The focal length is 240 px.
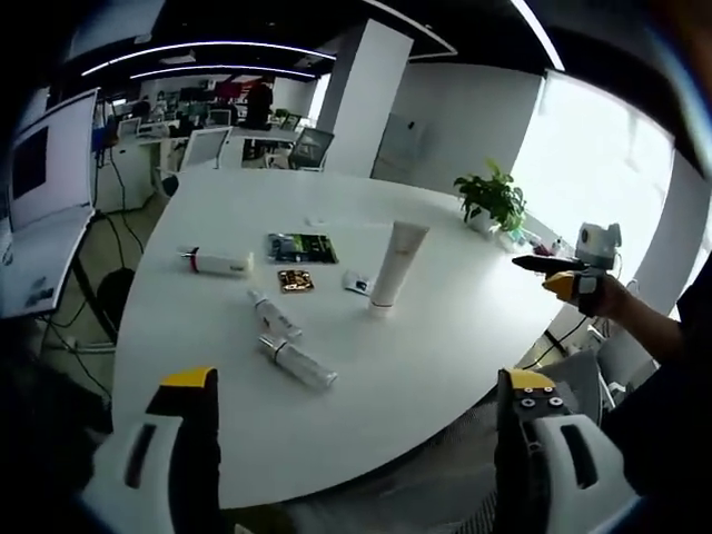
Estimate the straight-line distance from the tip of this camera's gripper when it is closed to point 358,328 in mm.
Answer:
272

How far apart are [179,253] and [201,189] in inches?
18.01

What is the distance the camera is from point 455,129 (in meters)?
2.521

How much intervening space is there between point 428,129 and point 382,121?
0.709 metres

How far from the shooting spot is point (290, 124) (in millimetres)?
3229

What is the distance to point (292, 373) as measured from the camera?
0.952 ft

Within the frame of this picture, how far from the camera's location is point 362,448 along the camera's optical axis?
0.739 ft

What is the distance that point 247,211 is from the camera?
61.8cm

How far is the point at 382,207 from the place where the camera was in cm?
93.2

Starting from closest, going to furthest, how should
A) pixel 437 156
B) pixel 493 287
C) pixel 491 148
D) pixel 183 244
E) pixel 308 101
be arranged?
pixel 183 244, pixel 493 287, pixel 491 148, pixel 437 156, pixel 308 101

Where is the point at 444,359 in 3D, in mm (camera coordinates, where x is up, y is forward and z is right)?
(-165, 377, 150)

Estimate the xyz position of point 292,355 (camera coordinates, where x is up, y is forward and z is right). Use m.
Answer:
(-0.117, 0.287, -0.091)

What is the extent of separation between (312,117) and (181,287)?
246.69 inches

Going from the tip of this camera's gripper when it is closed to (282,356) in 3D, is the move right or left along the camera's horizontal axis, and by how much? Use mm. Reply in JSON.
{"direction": "left", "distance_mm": 102}

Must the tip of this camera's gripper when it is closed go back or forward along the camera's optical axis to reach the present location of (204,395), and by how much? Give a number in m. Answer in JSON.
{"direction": "back", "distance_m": 0.053}

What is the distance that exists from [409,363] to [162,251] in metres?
0.556

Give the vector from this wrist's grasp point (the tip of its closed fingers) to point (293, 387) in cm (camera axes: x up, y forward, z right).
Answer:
(-10.9, 14.8, -8.6)

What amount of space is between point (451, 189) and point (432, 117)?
116.4cm

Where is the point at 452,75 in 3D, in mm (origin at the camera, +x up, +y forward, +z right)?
(2742, 2311, 1310)

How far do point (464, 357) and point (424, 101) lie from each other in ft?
12.099

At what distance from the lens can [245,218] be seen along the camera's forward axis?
586mm

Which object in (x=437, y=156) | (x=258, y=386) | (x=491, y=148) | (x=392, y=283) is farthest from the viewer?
(x=437, y=156)

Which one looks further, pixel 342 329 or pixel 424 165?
pixel 424 165

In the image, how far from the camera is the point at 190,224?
0.496 metres

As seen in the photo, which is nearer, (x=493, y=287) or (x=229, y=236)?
(x=229, y=236)

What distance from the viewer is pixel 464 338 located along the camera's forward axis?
0.432 meters

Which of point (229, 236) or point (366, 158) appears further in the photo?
point (366, 158)
